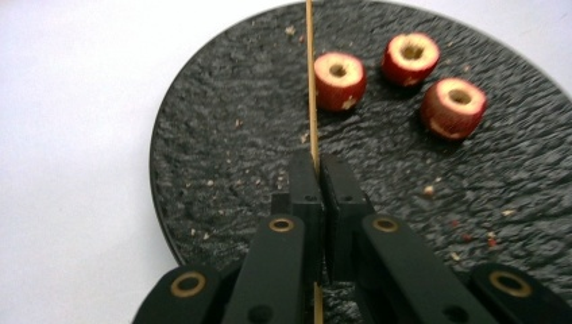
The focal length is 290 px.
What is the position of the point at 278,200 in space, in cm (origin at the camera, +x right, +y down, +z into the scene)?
(-0.2, 1.2, 9.0)

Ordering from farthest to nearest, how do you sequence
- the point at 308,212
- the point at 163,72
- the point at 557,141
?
the point at 163,72, the point at 557,141, the point at 308,212

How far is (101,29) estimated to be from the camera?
0.203 meters

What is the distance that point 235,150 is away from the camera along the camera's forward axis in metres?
0.137

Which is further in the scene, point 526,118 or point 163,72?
point 163,72

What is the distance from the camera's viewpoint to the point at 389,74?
16.5 centimetres

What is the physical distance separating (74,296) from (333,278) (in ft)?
0.351

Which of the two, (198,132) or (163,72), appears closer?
(198,132)

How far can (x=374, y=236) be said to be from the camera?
6.6 centimetres

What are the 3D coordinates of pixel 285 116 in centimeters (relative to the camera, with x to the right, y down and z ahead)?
(-0.1, -2.4, 15.3)

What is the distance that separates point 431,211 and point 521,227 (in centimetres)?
3.6

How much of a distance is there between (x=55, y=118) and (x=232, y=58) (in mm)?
105

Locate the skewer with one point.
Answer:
(310, 81)

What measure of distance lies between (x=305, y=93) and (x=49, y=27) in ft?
0.620

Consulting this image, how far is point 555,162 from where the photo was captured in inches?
5.36

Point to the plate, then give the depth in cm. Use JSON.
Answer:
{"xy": [223, 135], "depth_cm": 14.0}

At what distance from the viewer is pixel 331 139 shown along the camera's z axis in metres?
0.149

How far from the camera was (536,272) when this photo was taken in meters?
0.112

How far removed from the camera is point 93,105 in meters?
0.168
